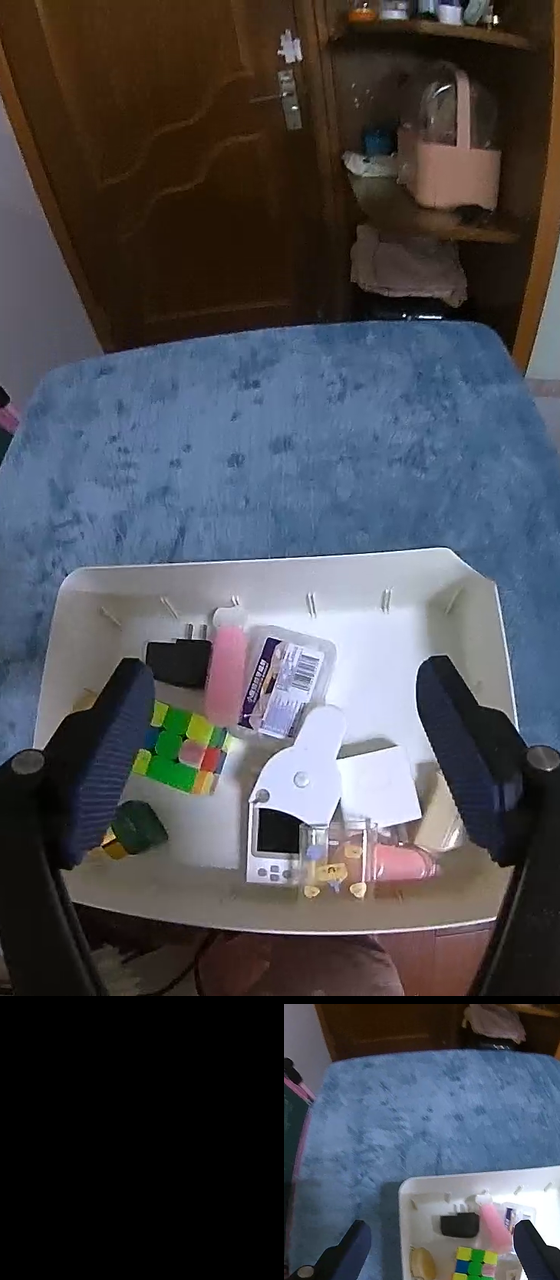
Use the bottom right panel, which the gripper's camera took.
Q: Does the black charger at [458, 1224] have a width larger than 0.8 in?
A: Yep.
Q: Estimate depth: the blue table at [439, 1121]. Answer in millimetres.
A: 447 mm or so.
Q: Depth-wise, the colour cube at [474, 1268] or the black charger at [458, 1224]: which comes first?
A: The colour cube, it seems.
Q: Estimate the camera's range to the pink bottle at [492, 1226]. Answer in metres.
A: Its depth is about 0.310 m.
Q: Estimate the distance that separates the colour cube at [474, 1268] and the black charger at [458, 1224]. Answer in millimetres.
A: Best guess: 74 mm.
